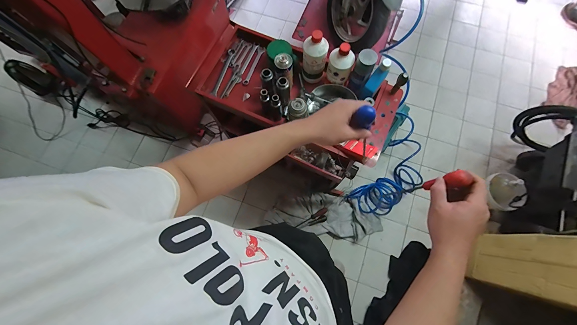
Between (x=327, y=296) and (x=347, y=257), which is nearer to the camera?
(x=327, y=296)

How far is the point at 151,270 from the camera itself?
20.8 cm

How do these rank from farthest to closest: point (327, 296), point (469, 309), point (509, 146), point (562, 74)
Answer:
point (562, 74), point (509, 146), point (469, 309), point (327, 296)

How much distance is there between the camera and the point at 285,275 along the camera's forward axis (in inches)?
13.71

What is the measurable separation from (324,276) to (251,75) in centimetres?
85.8

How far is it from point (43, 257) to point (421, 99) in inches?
81.63

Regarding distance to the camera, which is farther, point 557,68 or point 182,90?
point 557,68

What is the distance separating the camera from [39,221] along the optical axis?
6.91 inches

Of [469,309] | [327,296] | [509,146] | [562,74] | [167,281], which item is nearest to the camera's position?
[167,281]

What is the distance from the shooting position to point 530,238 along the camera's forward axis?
107.5cm

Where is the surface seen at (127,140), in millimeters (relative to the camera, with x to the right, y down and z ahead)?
(-1138, -157, 1738)

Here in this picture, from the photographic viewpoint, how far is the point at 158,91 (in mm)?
1482

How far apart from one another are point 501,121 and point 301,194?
5.050 feet

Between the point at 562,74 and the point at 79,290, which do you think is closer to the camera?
the point at 79,290

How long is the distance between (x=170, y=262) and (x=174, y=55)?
1233mm

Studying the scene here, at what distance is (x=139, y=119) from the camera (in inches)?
66.88

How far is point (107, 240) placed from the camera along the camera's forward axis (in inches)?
7.78

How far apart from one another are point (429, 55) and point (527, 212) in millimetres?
1254

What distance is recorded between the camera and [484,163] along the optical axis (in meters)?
1.609

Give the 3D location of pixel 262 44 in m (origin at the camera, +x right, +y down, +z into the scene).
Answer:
(-0.116, -0.522, 1.089)

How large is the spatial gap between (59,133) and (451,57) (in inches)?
117.97

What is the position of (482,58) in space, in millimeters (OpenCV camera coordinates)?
(1527, -816, 1938)

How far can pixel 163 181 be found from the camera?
1.108 feet
